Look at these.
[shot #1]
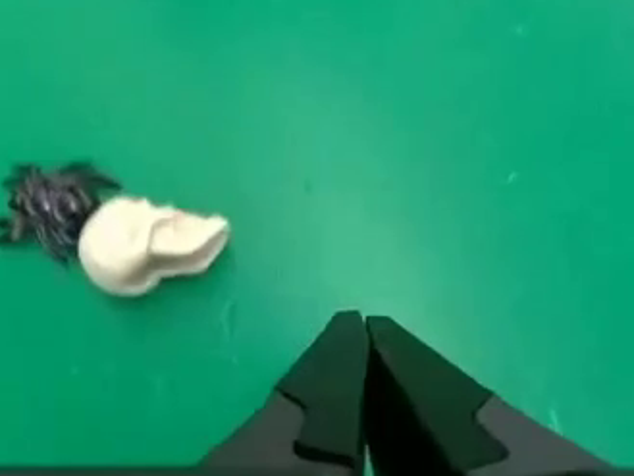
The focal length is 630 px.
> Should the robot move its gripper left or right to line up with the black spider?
left
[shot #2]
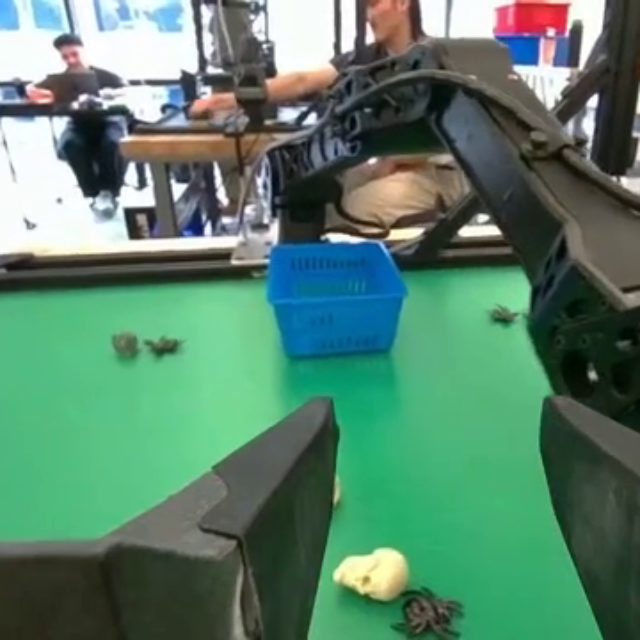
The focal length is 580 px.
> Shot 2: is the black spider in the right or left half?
right
